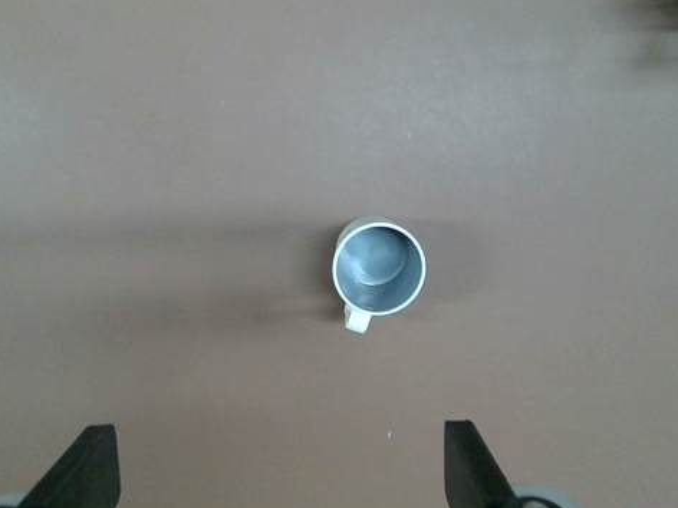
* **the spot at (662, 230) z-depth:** 58.2 cm
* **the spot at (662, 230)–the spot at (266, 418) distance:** 46.7 cm
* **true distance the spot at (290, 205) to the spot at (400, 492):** 34.7 cm
